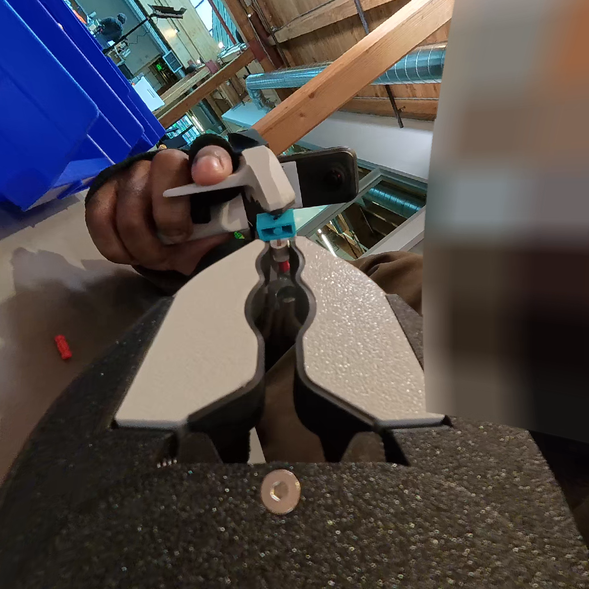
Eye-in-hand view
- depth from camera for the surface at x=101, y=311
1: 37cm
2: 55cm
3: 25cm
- 3
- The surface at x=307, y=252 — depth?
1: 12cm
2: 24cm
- 1
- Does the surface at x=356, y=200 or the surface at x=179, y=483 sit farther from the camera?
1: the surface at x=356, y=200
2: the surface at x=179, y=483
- 1
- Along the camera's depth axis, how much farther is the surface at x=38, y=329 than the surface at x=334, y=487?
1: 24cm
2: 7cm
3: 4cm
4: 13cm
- 4
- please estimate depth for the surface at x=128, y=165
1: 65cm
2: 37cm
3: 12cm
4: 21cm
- 4
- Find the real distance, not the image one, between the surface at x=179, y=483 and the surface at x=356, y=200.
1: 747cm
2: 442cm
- 2
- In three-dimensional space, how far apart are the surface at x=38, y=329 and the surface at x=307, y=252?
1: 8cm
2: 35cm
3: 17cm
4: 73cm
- 3
